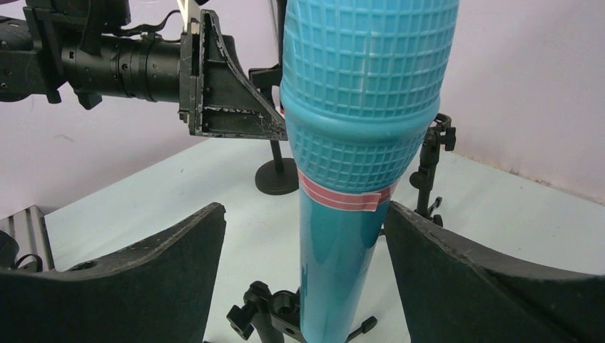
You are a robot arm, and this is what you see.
**Question:** Please say if the cyan microphone seen at x=366, y=46 is on the left or right of the tool.
**Answer:** My answer: right.

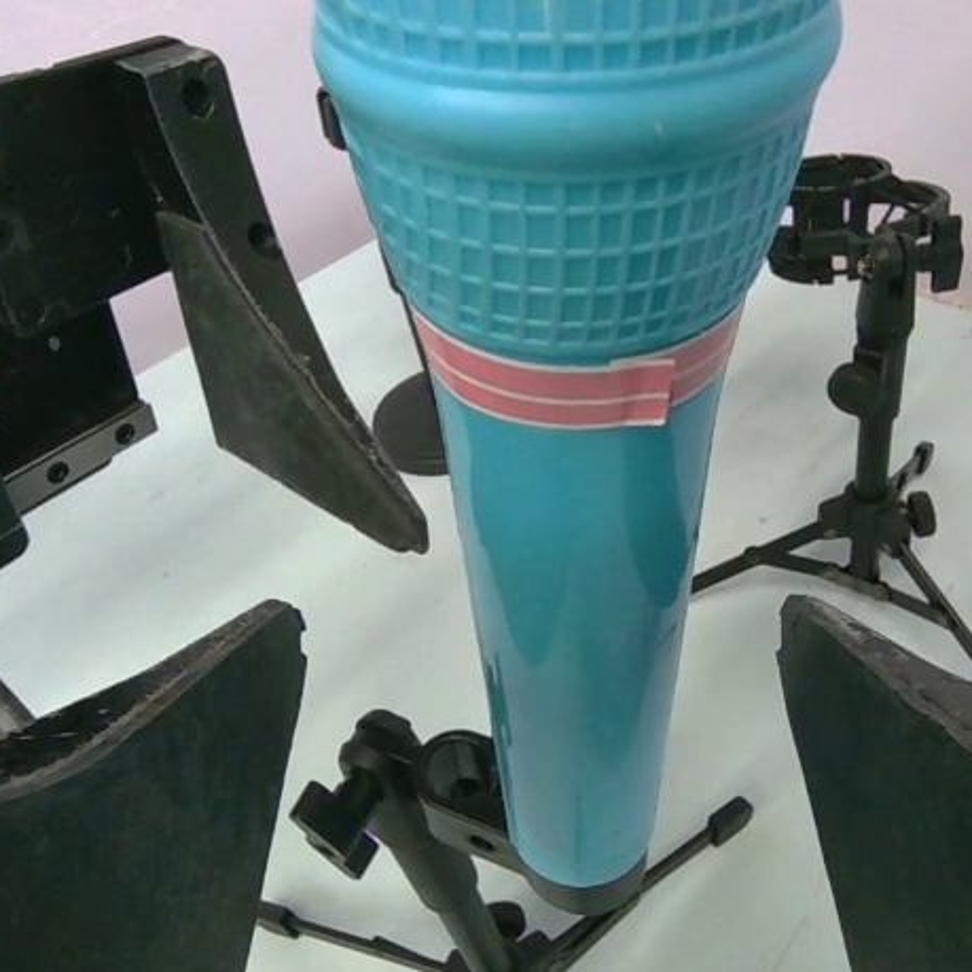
**Question:** Please say if the tripod stand seen at x=850, y=200 is on the left or right of the tool.
**Answer:** My answer: right.

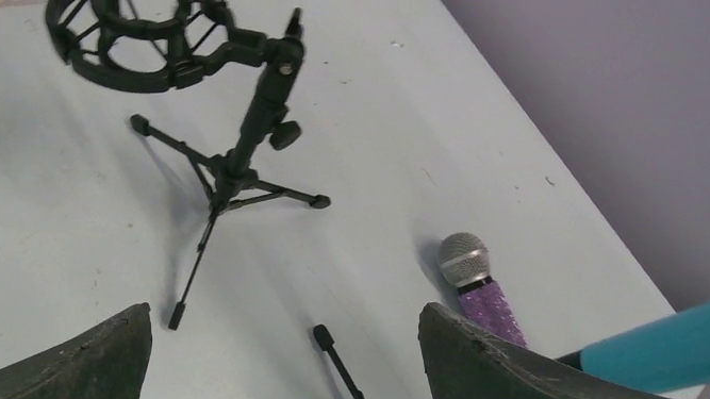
**Question:** Please say if the purple microphone seen at x=463, y=250 is on the left or right of the tool.
**Answer:** My answer: right.

